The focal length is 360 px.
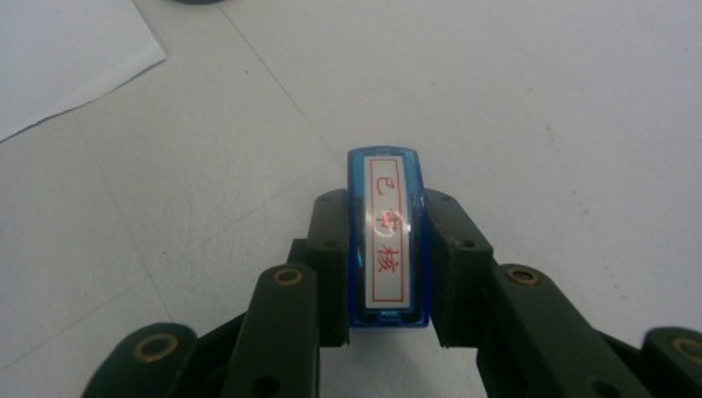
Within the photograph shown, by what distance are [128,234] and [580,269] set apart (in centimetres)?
18.7

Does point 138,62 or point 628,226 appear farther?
point 138,62

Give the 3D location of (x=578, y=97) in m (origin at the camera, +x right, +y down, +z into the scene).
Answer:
(0.108, -0.048, 0.169)

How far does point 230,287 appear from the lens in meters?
0.144

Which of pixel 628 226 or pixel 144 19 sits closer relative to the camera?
pixel 628 226

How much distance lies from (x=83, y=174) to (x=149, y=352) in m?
0.147

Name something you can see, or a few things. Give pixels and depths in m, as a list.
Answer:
- small blue stamp (386,241): 0.086 m

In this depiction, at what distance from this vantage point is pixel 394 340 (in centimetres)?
13.4

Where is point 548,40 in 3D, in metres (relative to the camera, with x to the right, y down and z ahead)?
(0.101, -0.080, 0.181)

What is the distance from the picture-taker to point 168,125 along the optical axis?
0.565 feet

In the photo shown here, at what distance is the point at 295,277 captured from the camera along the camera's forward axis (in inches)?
2.84

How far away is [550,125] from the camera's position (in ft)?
0.538

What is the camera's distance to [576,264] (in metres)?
0.142

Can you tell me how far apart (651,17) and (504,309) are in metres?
0.208

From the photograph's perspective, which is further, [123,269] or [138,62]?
[138,62]

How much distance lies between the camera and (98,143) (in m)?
0.170

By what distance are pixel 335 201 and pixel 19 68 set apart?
204 mm

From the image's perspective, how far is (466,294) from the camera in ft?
0.248
